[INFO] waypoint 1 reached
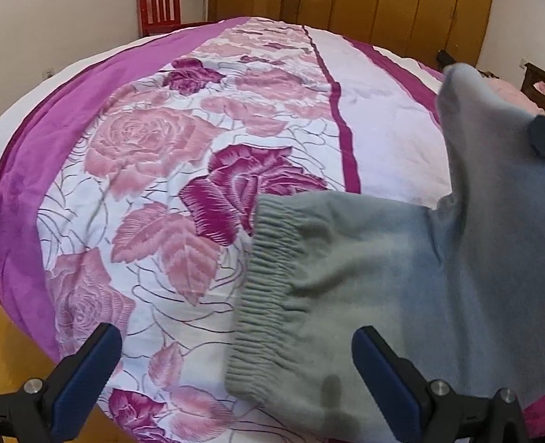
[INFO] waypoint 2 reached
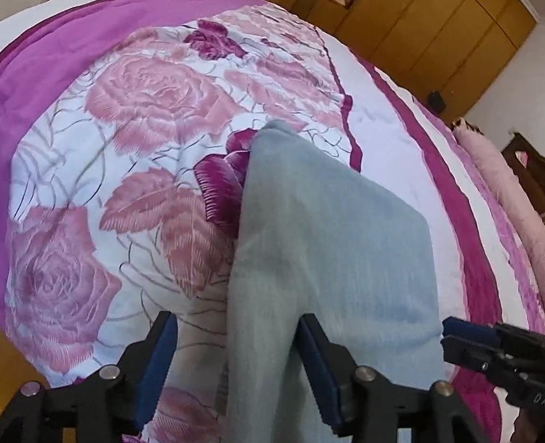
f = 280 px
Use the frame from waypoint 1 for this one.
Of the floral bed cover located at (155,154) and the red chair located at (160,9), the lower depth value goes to the floral bed cover.
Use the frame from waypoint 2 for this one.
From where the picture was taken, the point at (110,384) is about 6.0 centimeters away.
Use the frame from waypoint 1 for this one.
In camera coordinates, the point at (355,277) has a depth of 18.4 centimeters.
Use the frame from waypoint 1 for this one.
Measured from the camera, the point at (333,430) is 11.3 centimeters away.
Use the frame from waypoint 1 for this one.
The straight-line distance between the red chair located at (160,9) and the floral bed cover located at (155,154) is 225.9 centimeters.
